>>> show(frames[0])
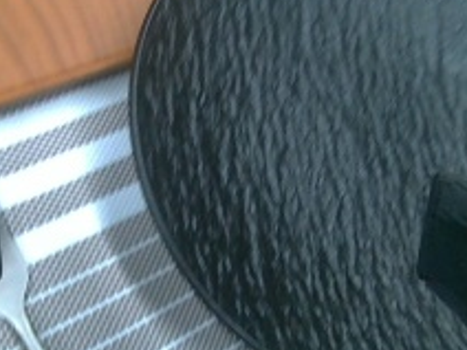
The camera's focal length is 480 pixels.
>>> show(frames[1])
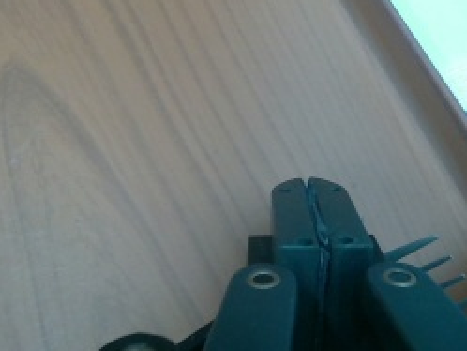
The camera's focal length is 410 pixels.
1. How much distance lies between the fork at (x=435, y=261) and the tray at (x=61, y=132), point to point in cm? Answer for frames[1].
12.0 centimetres.
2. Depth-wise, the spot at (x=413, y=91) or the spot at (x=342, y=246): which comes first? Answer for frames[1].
The spot at (x=342, y=246).
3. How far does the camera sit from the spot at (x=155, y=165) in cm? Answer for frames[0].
16.8 centimetres.
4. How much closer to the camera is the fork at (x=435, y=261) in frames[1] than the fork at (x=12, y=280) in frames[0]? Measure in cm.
4.4 centimetres.
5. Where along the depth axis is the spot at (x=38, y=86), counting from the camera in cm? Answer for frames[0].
17.9 centimetres.
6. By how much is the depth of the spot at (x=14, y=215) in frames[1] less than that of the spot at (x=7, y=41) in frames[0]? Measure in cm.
6.4 centimetres.
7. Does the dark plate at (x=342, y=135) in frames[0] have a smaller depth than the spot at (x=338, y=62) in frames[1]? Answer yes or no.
No.
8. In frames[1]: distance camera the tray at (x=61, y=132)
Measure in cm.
12.8 centimetres.
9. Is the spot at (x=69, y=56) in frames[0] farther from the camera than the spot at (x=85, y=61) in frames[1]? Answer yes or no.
Yes.
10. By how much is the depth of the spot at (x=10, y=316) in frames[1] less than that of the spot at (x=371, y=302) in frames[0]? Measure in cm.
9.4 centimetres.
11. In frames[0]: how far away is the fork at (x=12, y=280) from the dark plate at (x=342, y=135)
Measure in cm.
15.1 centimetres.
